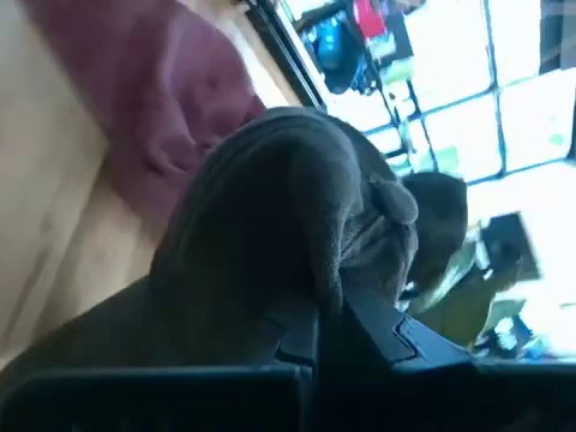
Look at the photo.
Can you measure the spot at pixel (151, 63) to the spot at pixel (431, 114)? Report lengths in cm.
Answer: Roughly 304.6 cm.
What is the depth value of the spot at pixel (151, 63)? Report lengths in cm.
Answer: Roughly 27.9 cm.
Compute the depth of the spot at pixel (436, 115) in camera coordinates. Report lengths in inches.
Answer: Roughly 117.9 in.
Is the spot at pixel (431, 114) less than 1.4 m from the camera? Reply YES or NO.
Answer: NO.
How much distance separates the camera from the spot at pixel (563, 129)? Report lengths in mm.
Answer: Roughly 2867 mm.
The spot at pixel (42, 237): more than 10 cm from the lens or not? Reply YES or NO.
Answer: YES.
